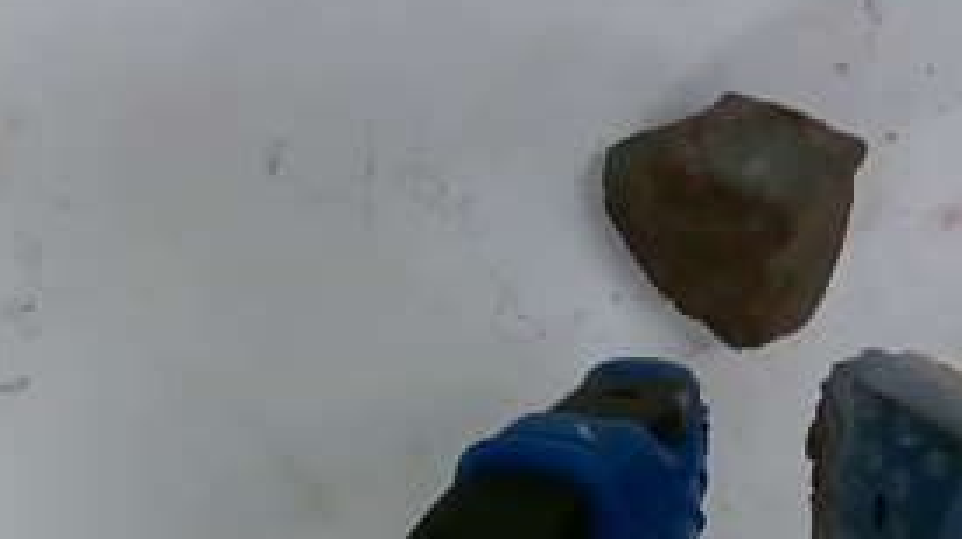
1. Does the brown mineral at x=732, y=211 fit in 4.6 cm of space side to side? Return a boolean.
true
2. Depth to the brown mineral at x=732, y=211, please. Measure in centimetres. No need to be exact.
13 cm
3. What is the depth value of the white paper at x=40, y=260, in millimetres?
146 mm
